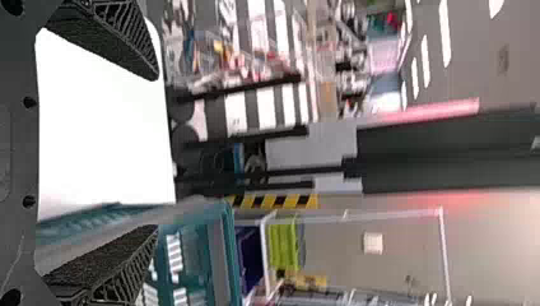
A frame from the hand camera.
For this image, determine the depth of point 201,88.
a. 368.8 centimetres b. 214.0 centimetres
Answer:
b. 214.0 centimetres
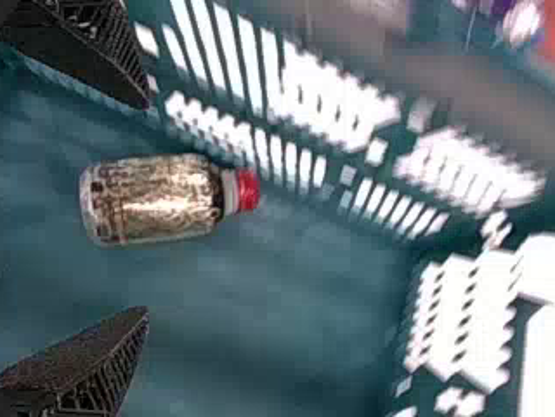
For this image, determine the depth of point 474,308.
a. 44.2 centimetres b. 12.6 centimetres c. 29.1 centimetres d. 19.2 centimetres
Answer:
c. 29.1 centimetres
